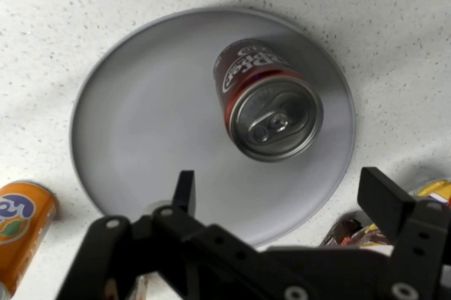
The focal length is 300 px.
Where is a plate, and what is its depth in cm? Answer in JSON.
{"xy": [146, 125], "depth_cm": 27.9}
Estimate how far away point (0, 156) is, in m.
0.283
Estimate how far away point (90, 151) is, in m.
0.278
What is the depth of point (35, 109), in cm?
26.4
